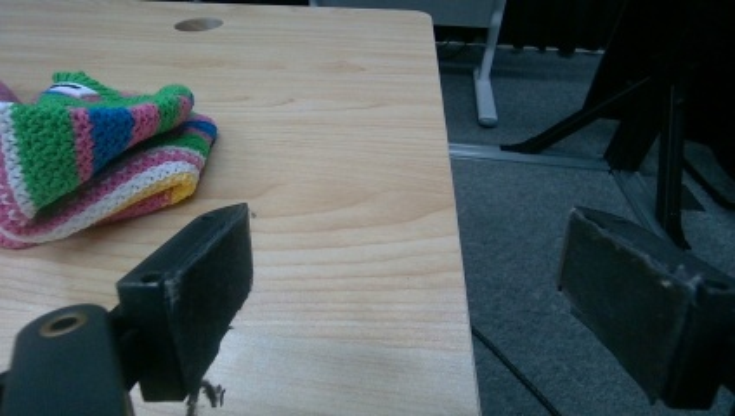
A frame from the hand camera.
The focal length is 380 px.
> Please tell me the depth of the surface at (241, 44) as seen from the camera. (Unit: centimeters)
37.1
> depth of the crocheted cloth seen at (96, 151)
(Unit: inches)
5.7
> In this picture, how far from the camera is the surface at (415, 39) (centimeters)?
39.7
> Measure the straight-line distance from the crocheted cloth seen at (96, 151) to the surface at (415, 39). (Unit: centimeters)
33.5
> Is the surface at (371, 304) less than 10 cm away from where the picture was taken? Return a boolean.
false
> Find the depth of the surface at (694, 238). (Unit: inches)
44.2
